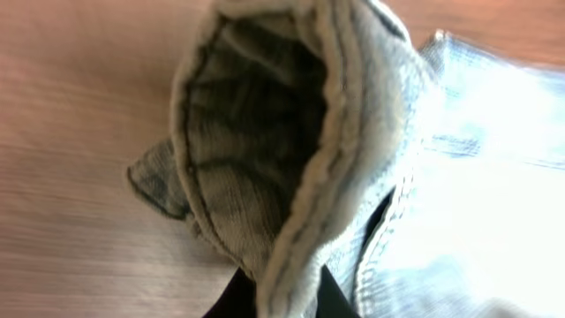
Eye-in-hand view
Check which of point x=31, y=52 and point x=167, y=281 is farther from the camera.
point x=167, y=281

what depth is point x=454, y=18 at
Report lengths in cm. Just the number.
17.8

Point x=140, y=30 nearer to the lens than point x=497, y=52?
yep

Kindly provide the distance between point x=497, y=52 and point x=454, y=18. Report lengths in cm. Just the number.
4.3

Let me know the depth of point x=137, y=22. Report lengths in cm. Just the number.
13.7

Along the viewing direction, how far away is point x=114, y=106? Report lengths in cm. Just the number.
14.2

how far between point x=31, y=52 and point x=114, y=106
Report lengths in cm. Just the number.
4.0

